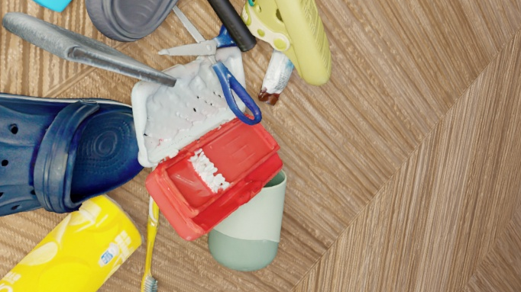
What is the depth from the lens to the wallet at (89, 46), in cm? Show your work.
Edge pixels: (2, 20), (174, 85)
Physical size across the line of sight ~ 15.0 cm
Apparent size = sqrt((174 - 2)**2 + (85 - 20)**2) = 184 px
Focal length ~ 700 px
Distance from the camera = focal length * physical size / apparent size = 700 * 15.0 / 184 = 57.1 cm
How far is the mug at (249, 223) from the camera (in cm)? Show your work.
Edge pixels: (209, 248), (286, 182)
Physical size across the line of sight ~ 11.8 cm
Apparent size = sqrt((286 - 209)**2 + (248 - 182)**2) = 101 px
Distance from the camera = focal length * physical size / apparent size = 700 * 11.8 / 101 = 81.8 cm
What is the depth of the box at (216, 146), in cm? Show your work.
Edge pixels: (170, 67), (232, 213)
Physical size across the line of sight ~ 15.7 cm
Apparent size = sqrt((232 - 170)**2 + (213 - 67)**2) = 159 px
Distance from the camera = focal length * physical size / apparent size = 700 * 15.7 / 159 = 69.1 cm
